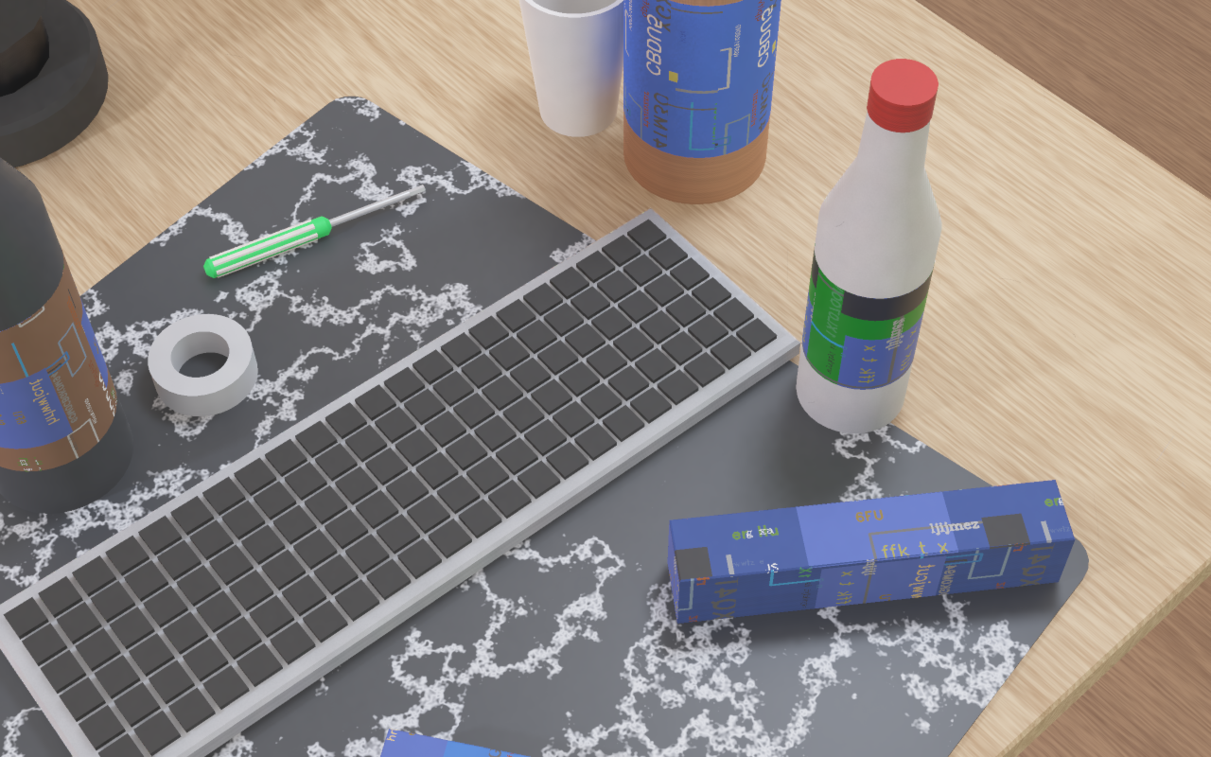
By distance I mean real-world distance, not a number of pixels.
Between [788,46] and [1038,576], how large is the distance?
414mm

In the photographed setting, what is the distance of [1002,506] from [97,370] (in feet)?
1.50

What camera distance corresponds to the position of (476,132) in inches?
43.23

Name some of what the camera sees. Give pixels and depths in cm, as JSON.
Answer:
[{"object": "box", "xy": [868, 551], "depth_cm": 86.3}]

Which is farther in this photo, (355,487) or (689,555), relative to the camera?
(355,487)

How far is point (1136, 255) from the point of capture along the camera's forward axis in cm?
103.4

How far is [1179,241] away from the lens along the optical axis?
3.415 feet

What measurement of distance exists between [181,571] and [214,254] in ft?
0.74

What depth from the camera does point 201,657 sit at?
2.819ft

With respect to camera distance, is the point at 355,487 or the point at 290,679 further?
the point at 355,487

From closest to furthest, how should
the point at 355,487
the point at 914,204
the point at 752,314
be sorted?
the point at 914,204 → the point at 355,487 → the point at 752,314

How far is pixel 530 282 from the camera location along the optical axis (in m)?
1.00

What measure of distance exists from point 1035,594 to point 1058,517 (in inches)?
1.86

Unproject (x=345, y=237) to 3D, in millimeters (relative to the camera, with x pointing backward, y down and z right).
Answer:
(-1044, -83, -153)

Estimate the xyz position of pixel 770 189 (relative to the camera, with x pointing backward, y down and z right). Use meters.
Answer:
(-1.068, -0.114, 0.100)

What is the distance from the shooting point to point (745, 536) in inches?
34.19

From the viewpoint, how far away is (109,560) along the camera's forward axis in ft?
2.94

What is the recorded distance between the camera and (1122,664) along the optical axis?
1.82 m
